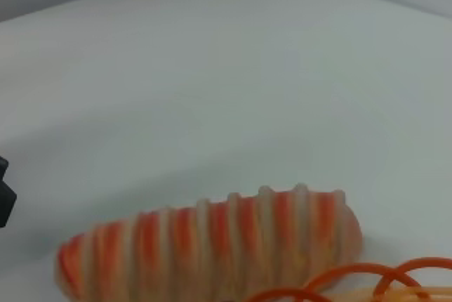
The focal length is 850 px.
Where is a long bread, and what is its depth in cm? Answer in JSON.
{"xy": [214, 245], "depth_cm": 39.9}
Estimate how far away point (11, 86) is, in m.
0.759
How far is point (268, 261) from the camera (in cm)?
39.7
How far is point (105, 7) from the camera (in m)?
0.932
